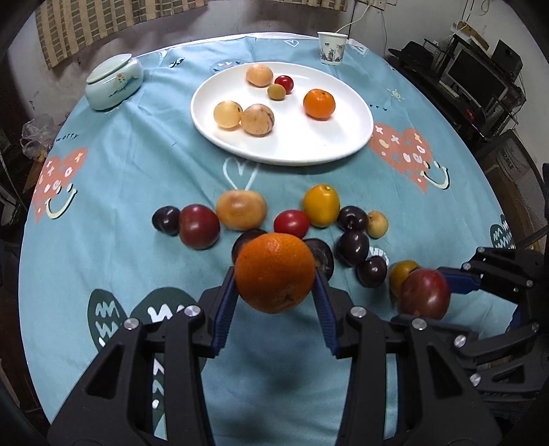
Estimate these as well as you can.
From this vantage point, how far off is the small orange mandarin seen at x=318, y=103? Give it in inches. about 9.8 in
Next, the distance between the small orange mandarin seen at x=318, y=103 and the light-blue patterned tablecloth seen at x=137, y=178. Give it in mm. about 251 mm
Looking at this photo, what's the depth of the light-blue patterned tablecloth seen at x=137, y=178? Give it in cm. about 21.3 cm
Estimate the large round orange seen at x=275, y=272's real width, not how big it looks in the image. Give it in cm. about 4.0 cm
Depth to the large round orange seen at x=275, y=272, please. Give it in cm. about 9.3 cm
